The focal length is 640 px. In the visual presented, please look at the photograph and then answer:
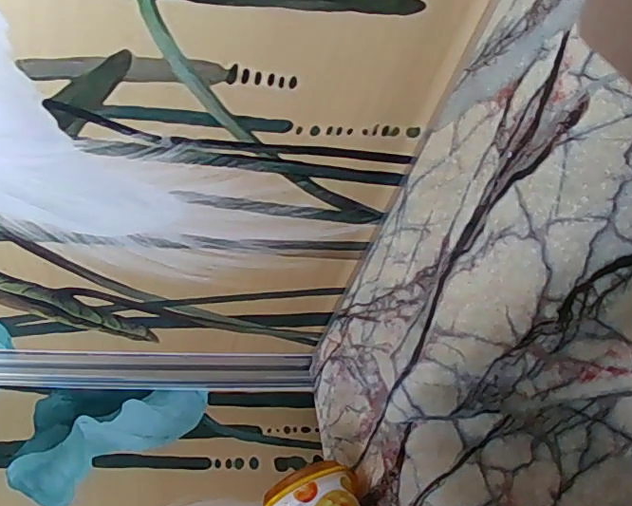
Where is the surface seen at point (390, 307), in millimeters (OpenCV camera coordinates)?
(64, 47, 554)

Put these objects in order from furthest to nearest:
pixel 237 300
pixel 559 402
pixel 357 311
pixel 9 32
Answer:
pixel 237 300 → pixel 357 311 → pixel 9 32 → pixel 559 402

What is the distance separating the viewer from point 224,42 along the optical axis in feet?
1.45

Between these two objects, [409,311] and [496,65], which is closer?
[496,65]

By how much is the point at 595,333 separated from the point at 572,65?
0.15m

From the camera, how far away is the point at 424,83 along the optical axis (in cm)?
49.6

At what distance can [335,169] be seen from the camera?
0.56m

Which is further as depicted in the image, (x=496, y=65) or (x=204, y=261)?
(x=204, y=261)

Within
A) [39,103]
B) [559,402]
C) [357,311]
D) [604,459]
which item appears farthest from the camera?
[357,311]

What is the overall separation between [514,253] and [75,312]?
500 millimetres

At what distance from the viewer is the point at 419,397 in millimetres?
488

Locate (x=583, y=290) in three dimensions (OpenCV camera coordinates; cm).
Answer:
(13.9, 1.7, 31.1)

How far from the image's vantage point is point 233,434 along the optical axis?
773mm

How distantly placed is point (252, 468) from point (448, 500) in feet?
1.24

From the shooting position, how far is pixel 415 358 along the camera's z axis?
502 mm

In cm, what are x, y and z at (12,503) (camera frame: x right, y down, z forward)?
(-35.8, 28.4, 63.8)

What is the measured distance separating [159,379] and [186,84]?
1.416 ft

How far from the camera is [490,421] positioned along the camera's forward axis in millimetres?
387

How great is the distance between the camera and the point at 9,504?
637mm

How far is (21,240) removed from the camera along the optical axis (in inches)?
22.58

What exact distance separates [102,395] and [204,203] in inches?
13.00

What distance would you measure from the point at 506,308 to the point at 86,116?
0.34 metres

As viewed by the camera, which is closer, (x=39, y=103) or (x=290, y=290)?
(x=39, y=103)
